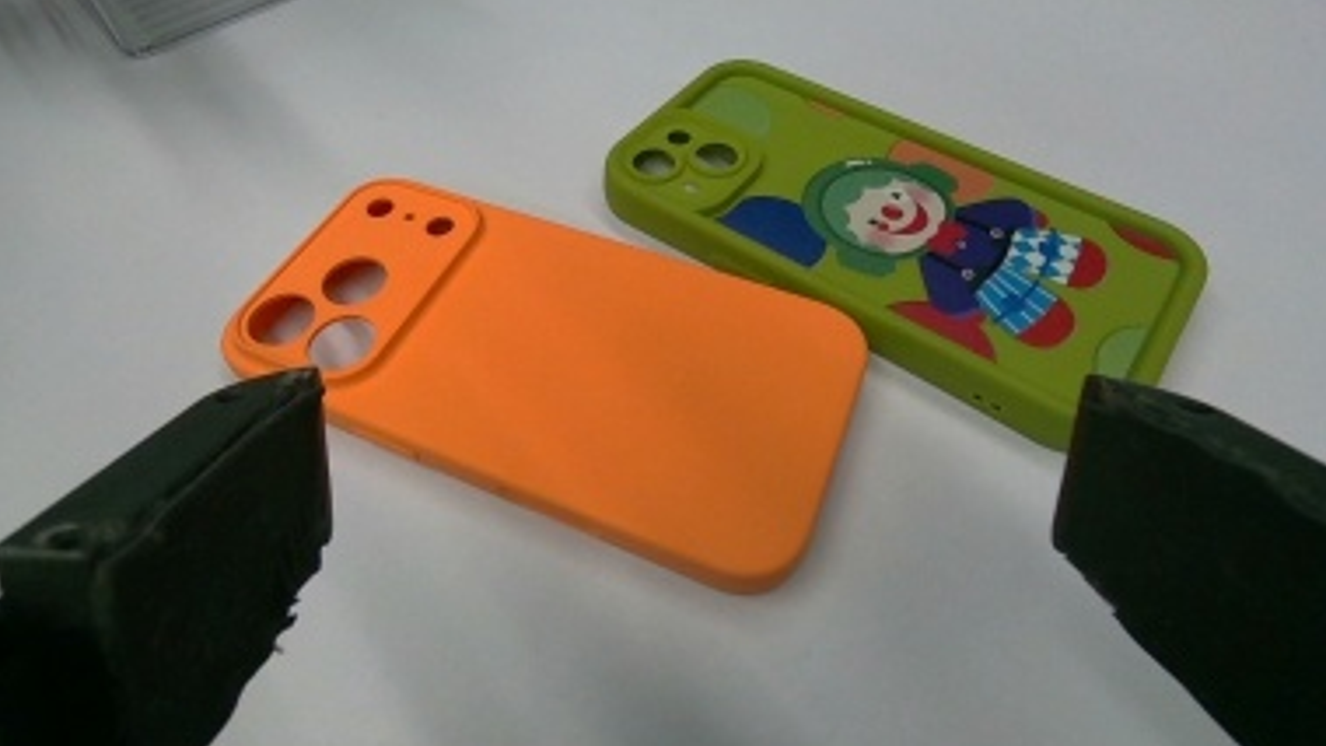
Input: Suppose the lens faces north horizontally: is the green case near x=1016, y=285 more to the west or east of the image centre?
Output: east
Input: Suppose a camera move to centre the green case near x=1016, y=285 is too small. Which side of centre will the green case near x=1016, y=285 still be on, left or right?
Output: right
